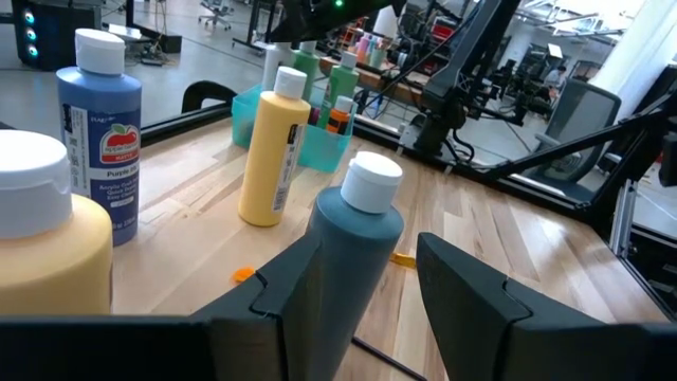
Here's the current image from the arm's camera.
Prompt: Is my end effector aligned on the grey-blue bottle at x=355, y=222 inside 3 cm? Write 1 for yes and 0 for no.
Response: 1

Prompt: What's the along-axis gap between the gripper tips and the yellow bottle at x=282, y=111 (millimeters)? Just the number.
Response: 238

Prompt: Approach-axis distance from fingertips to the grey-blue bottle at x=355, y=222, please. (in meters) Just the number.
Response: 0.056

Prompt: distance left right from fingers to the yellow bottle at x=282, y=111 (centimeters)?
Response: left: 6.6

